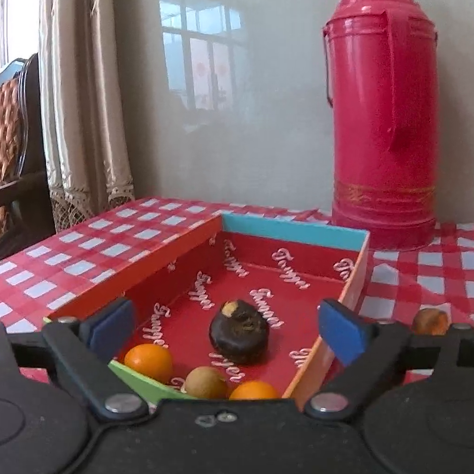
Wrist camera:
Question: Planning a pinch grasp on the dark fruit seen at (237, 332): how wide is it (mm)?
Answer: 45

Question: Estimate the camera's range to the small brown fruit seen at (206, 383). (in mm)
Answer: 193

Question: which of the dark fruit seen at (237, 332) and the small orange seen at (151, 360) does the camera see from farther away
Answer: dark fruit

